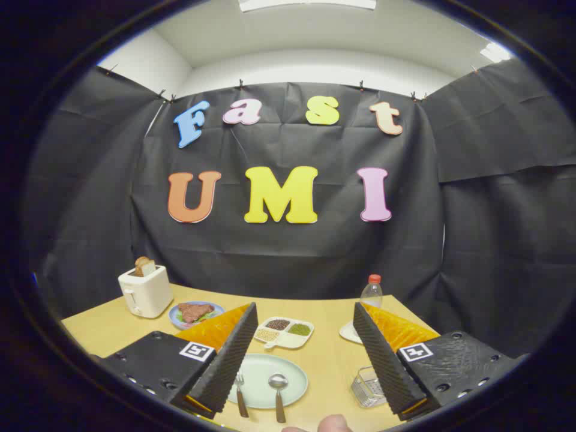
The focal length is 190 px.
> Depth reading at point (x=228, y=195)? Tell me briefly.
92.5 cm from the camera.
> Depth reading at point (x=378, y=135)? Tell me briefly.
91.3 cm from the camera.
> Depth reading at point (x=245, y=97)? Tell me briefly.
93.6 cm from the camera.
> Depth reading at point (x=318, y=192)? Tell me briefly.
91.7 cm from the camera.
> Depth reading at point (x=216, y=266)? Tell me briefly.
89.5 cm from the camera.
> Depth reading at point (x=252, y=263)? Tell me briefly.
89.4 cm from the camera.
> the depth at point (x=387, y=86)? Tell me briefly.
88.7 cm, roughly.
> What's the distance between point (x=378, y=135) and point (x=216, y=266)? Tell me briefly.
Around 118.1 cm.
